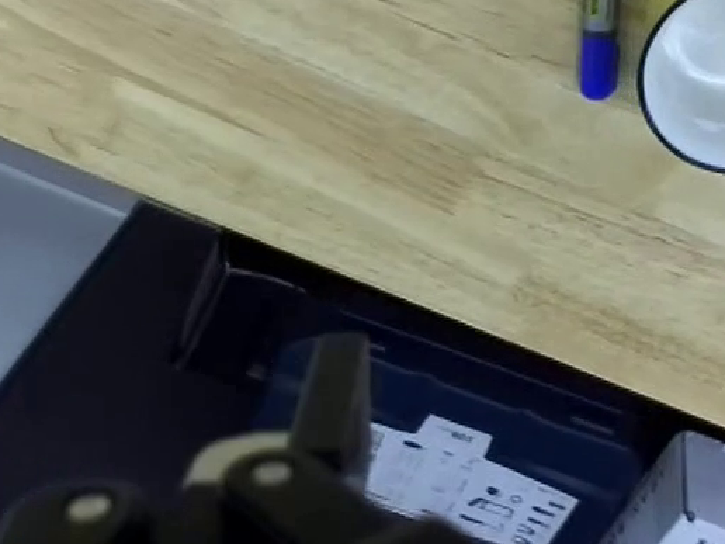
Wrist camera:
The actual distance between point (x=191, y=141) and the blue case at (x=593, y=477) is close to 69 centimeters.
Point (x=34, y=436) lies at roughly 111 centimeters from the camera.
From the lens, the blue case at (x=593, y=477) is about 112 centimeters away.
Measured in 3D, the distance from point (x=666, y=87) to point (x=713, y=516) is 62 centimeters.
